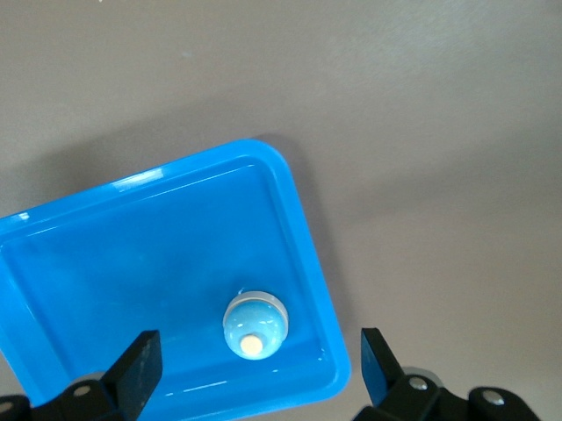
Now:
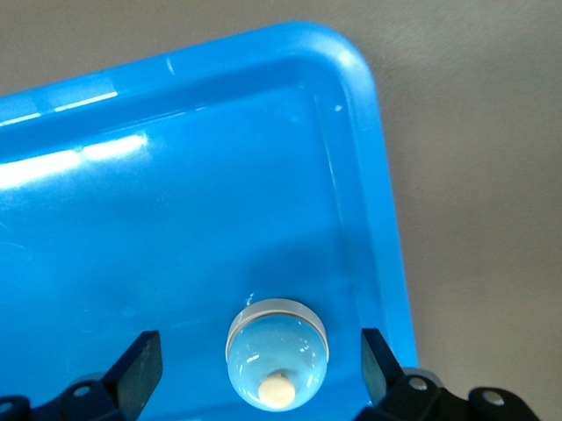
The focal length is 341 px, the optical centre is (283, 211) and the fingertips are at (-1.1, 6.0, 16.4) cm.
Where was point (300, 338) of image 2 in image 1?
[267, 315]
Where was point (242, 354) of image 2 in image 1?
[232, 324]
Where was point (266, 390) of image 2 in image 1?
[245, 344]
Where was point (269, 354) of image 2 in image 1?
[247, 323]
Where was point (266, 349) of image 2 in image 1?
[245, 320]
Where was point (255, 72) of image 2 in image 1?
[224, 165]
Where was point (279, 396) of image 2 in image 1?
[252, 348]
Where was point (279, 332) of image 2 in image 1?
[254, 311]
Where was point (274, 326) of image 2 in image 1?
[251, 307]
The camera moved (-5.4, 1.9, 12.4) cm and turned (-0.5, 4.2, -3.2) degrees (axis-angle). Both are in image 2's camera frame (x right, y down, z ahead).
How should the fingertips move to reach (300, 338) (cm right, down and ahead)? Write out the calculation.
Match in image 1: (267, 315)
Lens distortion: small
With the camera's turn undone = (267, 315) rotated by (0.5, -4.2, 3.2) degrees = (236, 311)
Disparity in x = 236 - 300 = -64 px
Pixels from centre = 236 - 283 = -47 px
Depth = (focal length * move right - pixels from centre * move ahead) / disparity = (341 * (-5.4) - (-47) * 12.4) / (-64) = (-1841.4 - (-582.8)) / (-64) = -1258.6 / (-64) = 19.7 cm
Right of the camera = (x - centre x) * depth / focal length = (300 - 283) * 19.7 / 341 = 1.0 cm
Down from the camera = (y - centre y) * depth / focal length = (338 - 211) * 19.7 / 341 = 7.3 cm
From the fingertips = (right, down, depth) - fingertips = (1.0, 7.3, 19.7) - (-1.1, 6.0, 16.4) = (2.1, 1.3, 3.3) cm
Between the fingers? no
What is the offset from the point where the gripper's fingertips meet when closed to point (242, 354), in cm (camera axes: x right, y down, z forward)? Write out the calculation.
Match in image 1: (232, 324)
Lens distortion: small
With the camera's turn undone = (232, 324) rotated by (0.5, -4.2, 3.2) degrees = (200, 319)
Disparity in x = 200 - 242 = -42 px
Pixels from centre = 200 - 283 = -83 px
Depth = (focal length * move right - pixels from centre * move ahead) / disparity = (341 * (-5.4) - (-83) * 12.4) / (-42) = (-1841.4 - (-1029.2)) / (-42) = -812.2 / (-42) = 19.3 cm
Right of the camera = (x - centre x) * depth / focal length = (242 - 283) * 19.3 / 341 = -2.3 cm
Down from the camera = (y - centre y) * depth / focal length = (354 - 211) * 19.3 / 341 = 8.1 cm
From the fingertips = (right, down, depth) - fingertips = (-2.3, 8.1, 19.3) - (-1.1, 6.0, 16.4) = (-1.2, 2.1, 2.9) cm
Between the fingers? no
